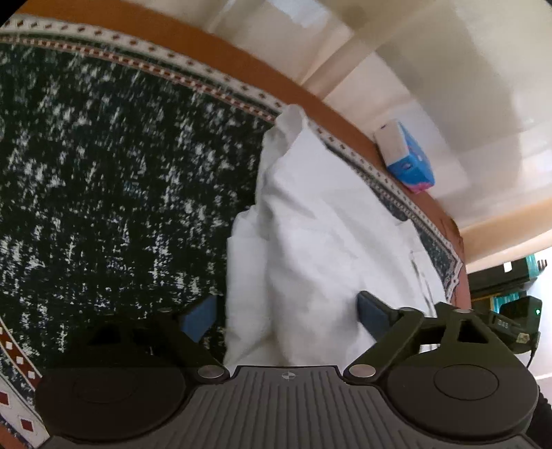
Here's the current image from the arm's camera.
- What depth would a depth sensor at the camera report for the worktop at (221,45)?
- 0.255m
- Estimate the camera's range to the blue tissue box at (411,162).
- 0.400m
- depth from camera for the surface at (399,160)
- 0.400m
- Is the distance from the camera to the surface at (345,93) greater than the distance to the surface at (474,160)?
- No
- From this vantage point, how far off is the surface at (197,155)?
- 0.184m
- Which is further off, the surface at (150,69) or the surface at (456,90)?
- The surface at (456,90)
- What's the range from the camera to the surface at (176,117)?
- 0.179m
